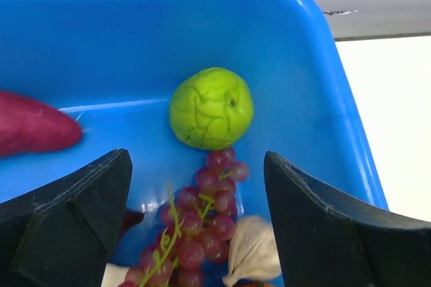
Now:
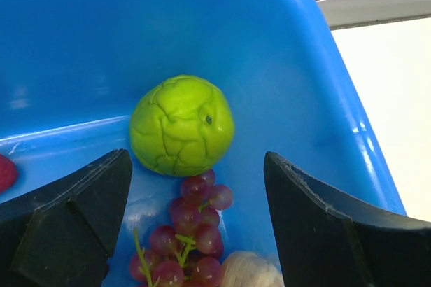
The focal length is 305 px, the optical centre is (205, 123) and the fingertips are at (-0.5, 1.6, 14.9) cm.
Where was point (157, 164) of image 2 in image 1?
[189, 136]
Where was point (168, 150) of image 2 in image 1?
[198, 124]
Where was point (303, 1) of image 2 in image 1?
[313, 13]
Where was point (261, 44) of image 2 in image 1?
[278, 45]
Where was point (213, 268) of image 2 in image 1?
[226, 224]
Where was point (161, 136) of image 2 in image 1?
[194, 112]
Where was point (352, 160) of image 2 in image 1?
[340, 136]
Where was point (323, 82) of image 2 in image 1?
[323, 76]
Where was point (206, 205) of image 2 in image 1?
[226, 176]
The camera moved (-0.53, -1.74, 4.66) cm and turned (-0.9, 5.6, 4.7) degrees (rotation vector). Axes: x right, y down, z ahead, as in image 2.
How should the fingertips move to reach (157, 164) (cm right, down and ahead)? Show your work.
Same point in image 1: (189, 136)
Lens distortion: small
Without the rotation = (189, 136) rotated by (0.9, -5.6, -4.7) degrees = (160, 134)
Shift in y = 134 - 164 = -30 px
Pixels from centre = 134 - 123 = 11 px
Depth = (focal length × move down - pixels from centre × move ahead) / shift = (305 × (-1.74) - 11 × 4.66) / (-30) = (-530.7 - 51.26) / (-30) = -581.96 / (-30) = 19.4 cm
Right of the camera = (x - centre x) × depth / focal length = (157 - 205) × 19.4 / 305 = -3.1 cm
Down from the camera = (y - centre y) × depth / focal length = (164 - 123) × 19.4 / 305 = 2.6 cm
Offset = (right, down, depth) - fingertips = (-3.1, 2.6, 19.4) - (-0.5, 1.6, 14.9) = (-2.6, 1.0, 4.5) cm
Between the fingers? no
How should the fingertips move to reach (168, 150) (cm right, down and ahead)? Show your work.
Same point in image 1: (198, 124)
Lens distortion: small
Without the rotation = (198, 124) rotated by (0.9, -5.6, -4.7) degrees = (168, 121)
Shift in y = 121 - 150 = -29 px
Pixels from centre = 121 - 123 = -2 px
Depth = (focal length × move down - pixels from centre × move ahead) / shift = (305 × (-1.74) - (-2) × 4.66) / (-29) = (-530.7 - (-9.32)) / (-29) = -521.38 / (-29) = 18.0 cm
Right of the camera = (x - centre x) × depth / focal length = (168 - 205) × 18.0 / 305 = -2.2 cm
Down from the camera = (y - centre y) × depth / focal length = (150 - 123) × 18.0 / 305 = 1.6 cm
Offset = (right, down, depth) - fingertips = (-2.2, 1.6, 18.0) - (-0.5, 1.6, 14.9) = (-1.7, 0.0, 3.1) cm
Between the fingers? no
